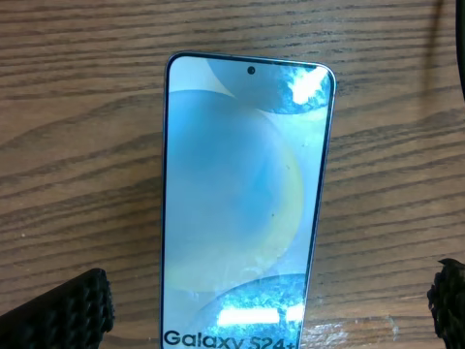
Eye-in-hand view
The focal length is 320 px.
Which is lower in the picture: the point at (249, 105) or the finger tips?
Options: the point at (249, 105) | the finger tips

the finger tips

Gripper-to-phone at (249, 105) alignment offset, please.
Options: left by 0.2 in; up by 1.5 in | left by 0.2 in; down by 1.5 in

left by 0.2 in; up by 1.5 in

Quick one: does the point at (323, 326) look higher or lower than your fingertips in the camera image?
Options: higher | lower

lower

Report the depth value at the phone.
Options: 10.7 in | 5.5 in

5.5 in

